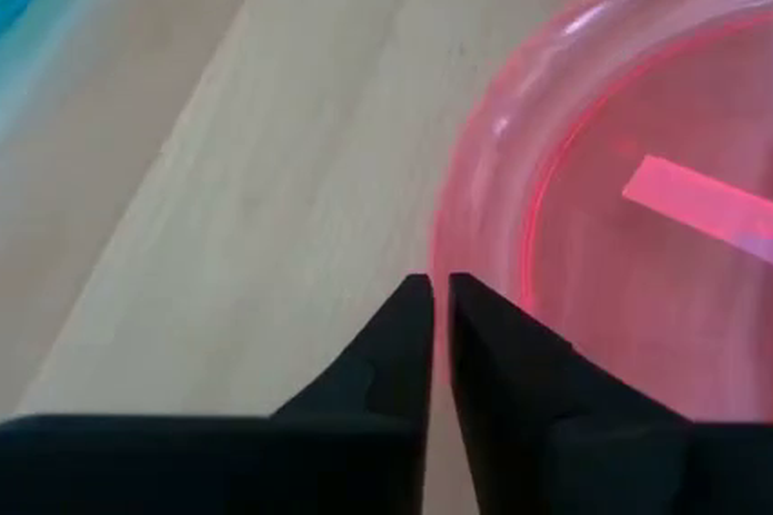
- Lateral shift needed to align the end effector with the hot pink plate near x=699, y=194? In inches, please.
- right: 2.5 inches
- The hot pink plate relative to the end effector axis, up/down, as seen from the wrist camera? In inches, please.
- up: 0.3 inches
- Tell me the along-axis distance from the gripper's tips to the hot pink plate. In inches, please.
- ~1.3 inches
